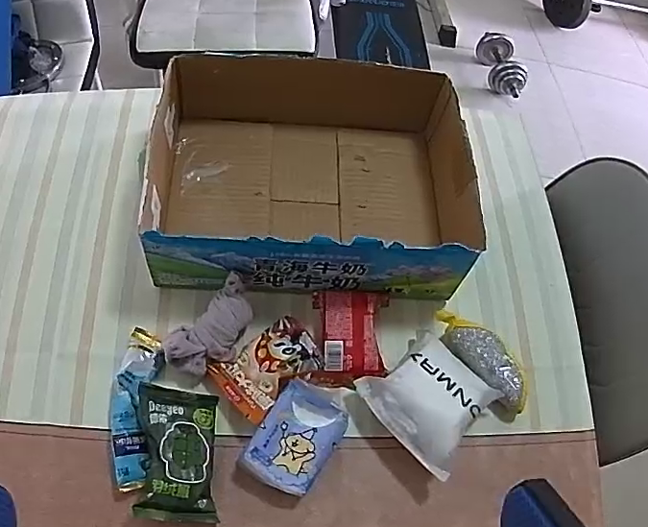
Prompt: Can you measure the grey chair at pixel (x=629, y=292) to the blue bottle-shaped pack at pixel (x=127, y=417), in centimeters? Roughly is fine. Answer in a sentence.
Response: The Euclidean distance from the grey chair at pixel (x=629, y=292) to the blue bottle-shaped pack at pixel (x=127, y=417) measures 57 centimeters.

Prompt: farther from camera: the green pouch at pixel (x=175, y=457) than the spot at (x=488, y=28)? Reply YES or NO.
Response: NO

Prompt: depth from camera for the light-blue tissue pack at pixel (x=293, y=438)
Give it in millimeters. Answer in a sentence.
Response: The distance between the lens and the light-blue tissue pack at pixel (x=293, y=438) is 542 millimeters.

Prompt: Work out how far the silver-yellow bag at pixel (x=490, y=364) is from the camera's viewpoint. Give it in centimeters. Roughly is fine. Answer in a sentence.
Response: The range from the camera to the silver-yellow bag at pixel (x=490, y=364) is 59 centimeters.

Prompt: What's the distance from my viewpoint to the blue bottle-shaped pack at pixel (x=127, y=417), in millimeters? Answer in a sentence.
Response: In camera coordinates, the blue bottle-shaped pack at pixel (x=127, y=417) has a depth of 530 millimeters.

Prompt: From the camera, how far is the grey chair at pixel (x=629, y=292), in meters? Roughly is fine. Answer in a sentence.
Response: From where the picture was taken, the grey chair at pixel (x=629, y=292) is about 0.64 meters away.

